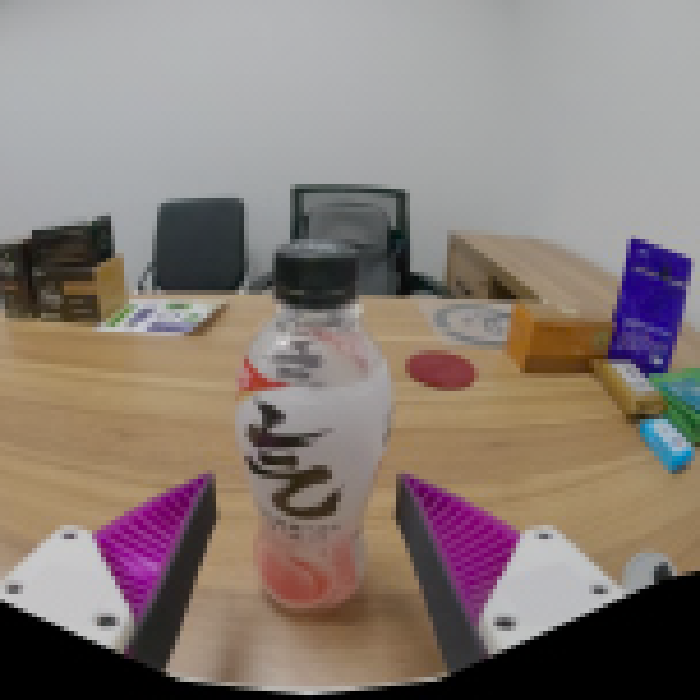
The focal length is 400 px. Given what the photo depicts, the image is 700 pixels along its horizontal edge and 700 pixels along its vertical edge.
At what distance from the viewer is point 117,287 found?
0.599 m

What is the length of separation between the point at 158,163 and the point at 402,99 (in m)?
1.125

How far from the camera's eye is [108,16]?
3.720 feet

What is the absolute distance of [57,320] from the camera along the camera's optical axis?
0.556m

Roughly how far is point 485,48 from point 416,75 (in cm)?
40.3

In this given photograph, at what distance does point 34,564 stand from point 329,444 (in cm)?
10.5

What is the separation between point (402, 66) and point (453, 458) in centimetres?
170.6

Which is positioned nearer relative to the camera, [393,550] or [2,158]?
[393,550]

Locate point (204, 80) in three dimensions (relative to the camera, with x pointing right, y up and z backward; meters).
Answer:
(-0.604, 1.173, -1.380)

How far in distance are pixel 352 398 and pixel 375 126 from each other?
67.14 inches

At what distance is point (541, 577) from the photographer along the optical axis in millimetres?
80

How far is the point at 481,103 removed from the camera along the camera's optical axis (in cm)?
150.8

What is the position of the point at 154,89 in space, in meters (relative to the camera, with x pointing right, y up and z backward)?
(-0.850, 1.167, -1.365)

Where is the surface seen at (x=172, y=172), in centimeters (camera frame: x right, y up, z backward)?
(-77.8, 79.1, -154.7)

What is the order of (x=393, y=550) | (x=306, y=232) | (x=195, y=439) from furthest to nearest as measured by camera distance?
(x=306, y=232) > (x=195, y=439) > (x=393, y=550)

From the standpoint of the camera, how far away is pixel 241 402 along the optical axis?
0.149m

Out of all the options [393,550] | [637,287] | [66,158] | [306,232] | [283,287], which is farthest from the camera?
[66,158]

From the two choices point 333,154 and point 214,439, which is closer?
point 214,439

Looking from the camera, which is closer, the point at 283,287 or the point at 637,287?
the point at 283,287

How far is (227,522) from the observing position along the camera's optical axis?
271 millimetres

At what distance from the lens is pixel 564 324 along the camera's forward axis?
469 mm

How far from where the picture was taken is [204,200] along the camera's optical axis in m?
1.428

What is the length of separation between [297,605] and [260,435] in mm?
126
